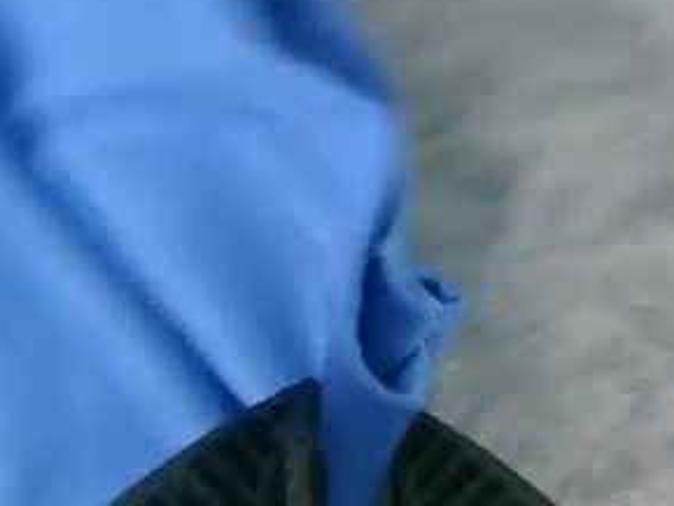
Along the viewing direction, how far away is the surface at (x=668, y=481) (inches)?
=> 7.7 in.
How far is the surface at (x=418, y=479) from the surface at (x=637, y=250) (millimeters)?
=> 76 mm.
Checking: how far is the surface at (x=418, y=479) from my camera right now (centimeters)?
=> 11.6 cm.
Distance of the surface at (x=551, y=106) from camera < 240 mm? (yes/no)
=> Yes.
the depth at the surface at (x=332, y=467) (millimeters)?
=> 127 mm.
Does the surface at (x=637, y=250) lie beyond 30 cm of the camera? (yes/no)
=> No.
